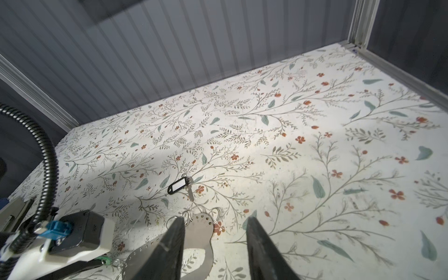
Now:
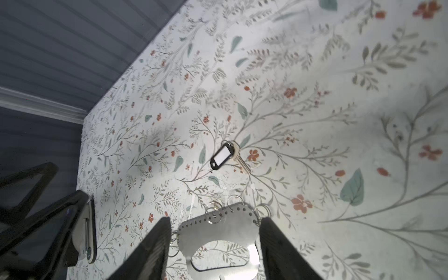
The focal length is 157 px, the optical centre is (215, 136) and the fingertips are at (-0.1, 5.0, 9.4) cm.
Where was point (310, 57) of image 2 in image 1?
[250, 142]
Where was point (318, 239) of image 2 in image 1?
[221, 256]
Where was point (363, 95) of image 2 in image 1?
[268, 169]
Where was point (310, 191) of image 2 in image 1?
[226, 220]
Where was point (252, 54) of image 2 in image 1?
[222, 130]
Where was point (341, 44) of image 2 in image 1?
[265, 141]
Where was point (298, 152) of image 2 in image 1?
[228, 193]
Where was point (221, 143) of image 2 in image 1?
[182, 176]
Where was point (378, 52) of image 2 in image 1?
[279, 150]
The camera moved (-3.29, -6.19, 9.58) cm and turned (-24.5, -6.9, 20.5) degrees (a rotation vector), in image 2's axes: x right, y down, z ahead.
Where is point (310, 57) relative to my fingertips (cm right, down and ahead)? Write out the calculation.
Same point in image 1: (250, 142)
Lens distortion: small
Corrected for the turn = (250, 142) rotated by (24.5, 6.9, -20.5) degrees = (262, 53)
Disparity in x = 262 - 310 = -48 px
Pixels from centre = 262 - 215 = 47 px
Depth = (focal length * move right - pixels from centre * move ahead) / disparity = (157 * (-3.29) - 47 * 9.58) / (-48) = (-516.53 - 450.26) / (-48) = -966.79 / (-48) = 20.1 cm
Right of the camera: about 12.2 cm
Down from the camera: about -9.4 cm
From the fingertips = (right, down, depth) - fingertips = (12.2, -9.4, 20.1) - (-0.1, 5.0, 9.4) = (12.3, -14.4, 10.7) cm
If I closed now, would that point be between the fingertips? no
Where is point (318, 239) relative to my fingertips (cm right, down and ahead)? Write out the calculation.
Same point in image 1: (221, 256)
Lens distortion: small
Corrected for the turn = (221, 256) rotated by (24.5, 6.9, -20.5) degrees = (262, 164)
Disparity in y = 164 - 239 = -75 px
Pixels from centre = 164 - 136 = 28 px
Depth = (focal length * move down - pixels from centre * move ahead) / disparity = (157 * (-6.19) - 28 * 9.58) / (-75) = (-971.83 - 268.24) / (-75) = -1240.07 / (-75) = 16.5 cm
Right of the camera: about 10.8 cm
Down from the camera: about 10.2 cm
From the fingertips = (right, down, depth) - fingertips = (10.8, 10.2, 16.5) - (-0.1, 5.0, 9.4) = (10.9, 5.2, 7.1) cm
If I closed now, would that point be between the fingertips? no
